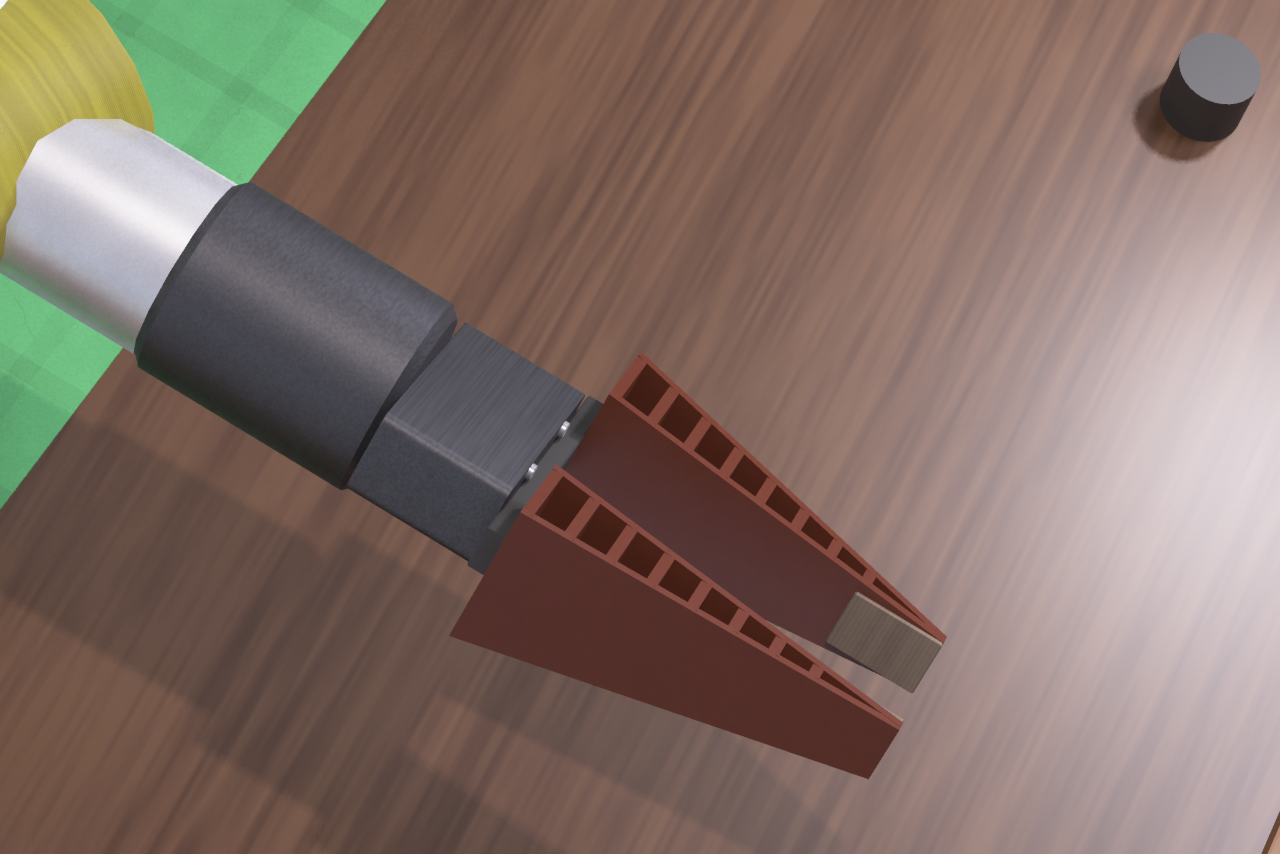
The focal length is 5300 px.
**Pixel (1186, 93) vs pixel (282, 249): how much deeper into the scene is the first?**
1.1 feet

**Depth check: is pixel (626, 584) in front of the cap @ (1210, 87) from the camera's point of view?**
yes

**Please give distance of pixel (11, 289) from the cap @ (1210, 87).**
1.3 feet

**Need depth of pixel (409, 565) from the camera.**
5.3 feet

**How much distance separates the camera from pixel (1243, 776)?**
5.3 feet

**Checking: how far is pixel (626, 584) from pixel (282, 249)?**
0.4 feet

